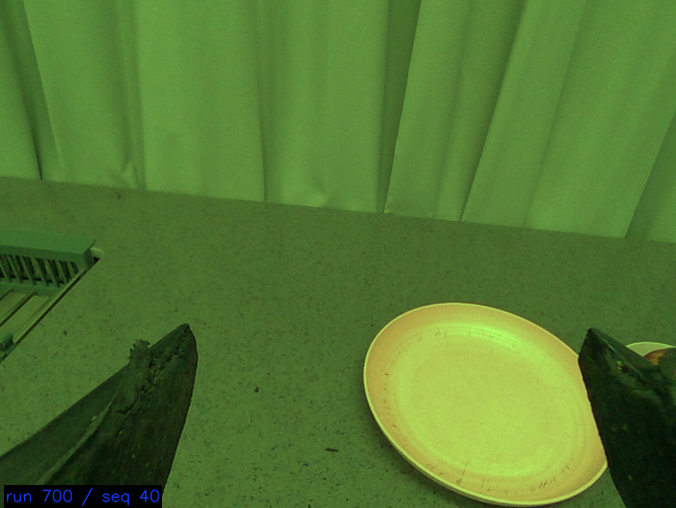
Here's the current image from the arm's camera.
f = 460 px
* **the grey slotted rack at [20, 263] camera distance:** 65.5 cm.
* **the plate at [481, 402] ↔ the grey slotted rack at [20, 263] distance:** 64.3 cm.
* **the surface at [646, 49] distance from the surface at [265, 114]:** 52.4 cm.
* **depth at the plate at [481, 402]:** 43.3 cm.
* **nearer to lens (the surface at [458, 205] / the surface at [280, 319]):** The surface at [280, 319].
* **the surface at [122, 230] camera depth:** 67.6 cm.
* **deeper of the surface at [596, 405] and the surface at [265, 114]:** The surface at [265, 114].
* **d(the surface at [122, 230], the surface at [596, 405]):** 69.3 cm.
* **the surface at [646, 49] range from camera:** 58.7 cm.
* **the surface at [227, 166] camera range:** 74.6 cm.
